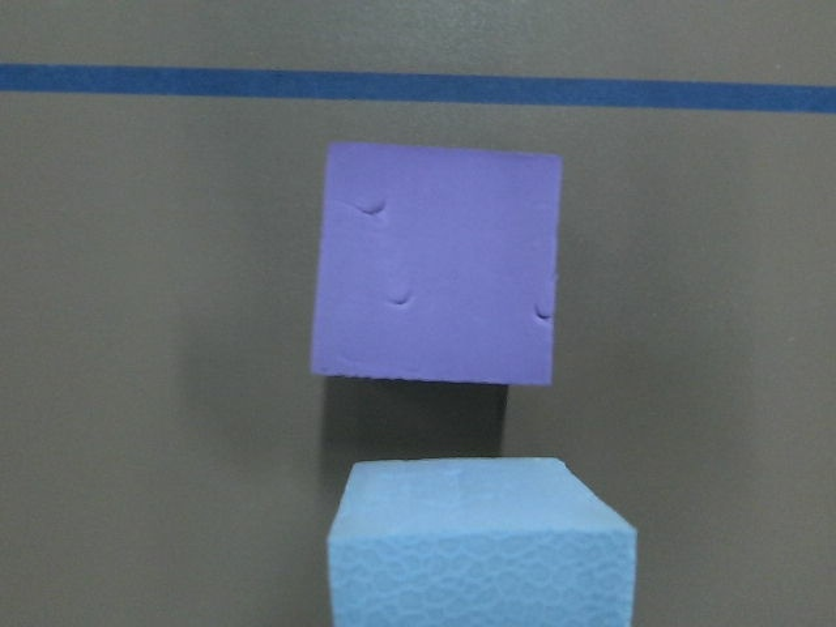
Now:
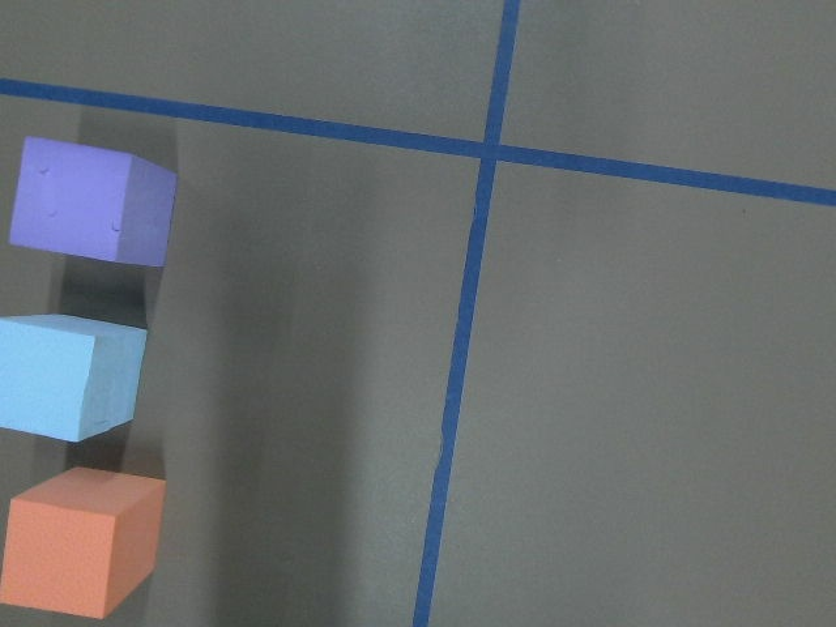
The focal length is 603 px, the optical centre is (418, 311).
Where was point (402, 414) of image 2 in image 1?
out of view
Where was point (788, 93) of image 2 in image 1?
out of view
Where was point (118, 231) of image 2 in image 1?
[548, 319]
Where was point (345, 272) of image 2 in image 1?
out of view
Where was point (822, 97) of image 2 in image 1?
out of view
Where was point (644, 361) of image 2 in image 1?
out of view
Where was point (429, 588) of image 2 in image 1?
out of view
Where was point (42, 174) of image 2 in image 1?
[372, 216]
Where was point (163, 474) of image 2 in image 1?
out of view
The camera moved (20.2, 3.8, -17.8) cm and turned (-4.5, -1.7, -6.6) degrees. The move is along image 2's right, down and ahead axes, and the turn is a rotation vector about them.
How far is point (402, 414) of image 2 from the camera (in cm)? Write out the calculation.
Match in image 1: out of view, so can't triangulate
Depth ~ 38.8 cm
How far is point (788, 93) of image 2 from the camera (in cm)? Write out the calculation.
Match in image 1: out of view, so can't triangulate
Depth ~ 37.7 cm
